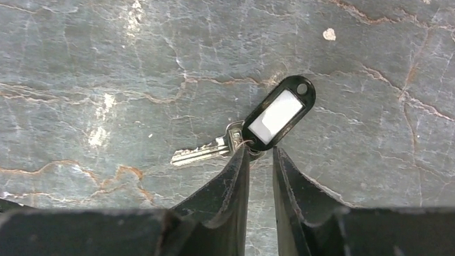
(1) Am I, at my fingertips, closer than 5.5 centimeters to the silver key?
Solution: yes
